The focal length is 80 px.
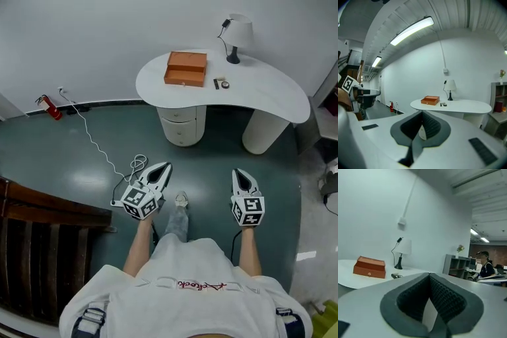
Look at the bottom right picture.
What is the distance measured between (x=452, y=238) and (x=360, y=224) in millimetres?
1623

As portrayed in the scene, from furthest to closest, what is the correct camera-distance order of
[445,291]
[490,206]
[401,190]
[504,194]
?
[490,206] → [504,194] → [401,190] → [445,291]

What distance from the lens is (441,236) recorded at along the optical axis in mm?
1525

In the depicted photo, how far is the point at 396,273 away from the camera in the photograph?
788 millimetres

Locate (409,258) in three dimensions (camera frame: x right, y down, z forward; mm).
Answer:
(-184, 67, 1234)

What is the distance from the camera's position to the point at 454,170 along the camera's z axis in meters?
1.058

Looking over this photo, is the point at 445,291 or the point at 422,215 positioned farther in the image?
the point at 422,215

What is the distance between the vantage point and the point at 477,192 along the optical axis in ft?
4.873

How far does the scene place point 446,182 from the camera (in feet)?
4.597

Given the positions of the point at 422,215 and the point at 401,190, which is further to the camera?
the point at 422,215

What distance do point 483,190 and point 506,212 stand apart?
1369mm

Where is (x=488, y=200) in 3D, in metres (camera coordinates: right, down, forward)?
(1.822, -1.343, 1.658)

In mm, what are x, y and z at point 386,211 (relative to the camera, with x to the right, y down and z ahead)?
(-454, -499, 934)

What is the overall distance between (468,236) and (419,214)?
5.406 ft

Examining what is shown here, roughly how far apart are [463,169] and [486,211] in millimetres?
1827

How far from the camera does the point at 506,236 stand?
138.34 inches

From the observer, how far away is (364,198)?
0.750 m

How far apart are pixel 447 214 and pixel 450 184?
0.777 metres

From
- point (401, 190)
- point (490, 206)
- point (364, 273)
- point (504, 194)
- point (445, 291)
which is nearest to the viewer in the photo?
point (445, 291)

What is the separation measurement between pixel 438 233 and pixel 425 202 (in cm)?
59.6

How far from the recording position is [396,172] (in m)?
0.839

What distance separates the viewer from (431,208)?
4.258 ft
